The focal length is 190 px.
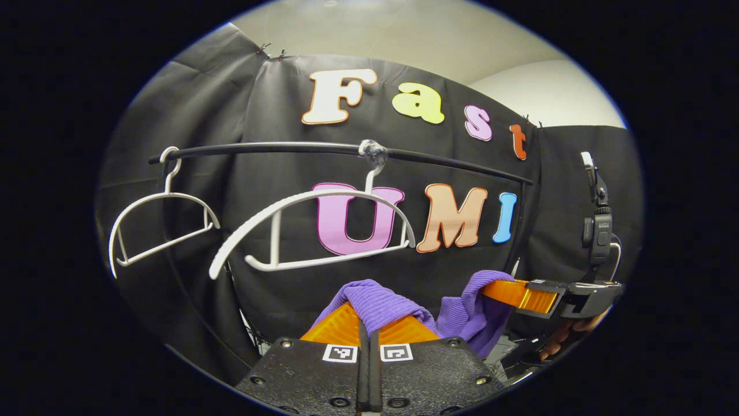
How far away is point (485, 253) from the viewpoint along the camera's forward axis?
72.6 cm

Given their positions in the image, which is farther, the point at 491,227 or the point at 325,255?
the point at 491,227

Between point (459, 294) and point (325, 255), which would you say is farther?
point (459, 294)

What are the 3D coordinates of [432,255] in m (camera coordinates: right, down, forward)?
(0.244, 0.190, 0.675)

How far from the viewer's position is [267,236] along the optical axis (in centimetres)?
54.4

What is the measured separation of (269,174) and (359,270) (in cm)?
49.2

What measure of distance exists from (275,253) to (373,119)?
2.004 ft

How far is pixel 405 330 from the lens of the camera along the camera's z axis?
0.09 meters

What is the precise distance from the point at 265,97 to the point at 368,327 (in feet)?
2.70

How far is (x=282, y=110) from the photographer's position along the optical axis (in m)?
0.53

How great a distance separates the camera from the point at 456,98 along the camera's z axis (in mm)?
625

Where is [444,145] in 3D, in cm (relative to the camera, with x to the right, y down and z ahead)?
(28.8, -29.1, 63.2)

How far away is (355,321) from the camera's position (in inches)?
3.80

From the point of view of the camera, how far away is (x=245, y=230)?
11.7 cm

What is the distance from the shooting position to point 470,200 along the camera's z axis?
661mm

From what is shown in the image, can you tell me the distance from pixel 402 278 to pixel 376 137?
0.60 meters

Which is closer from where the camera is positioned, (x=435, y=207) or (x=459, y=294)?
(x=435, y=207)
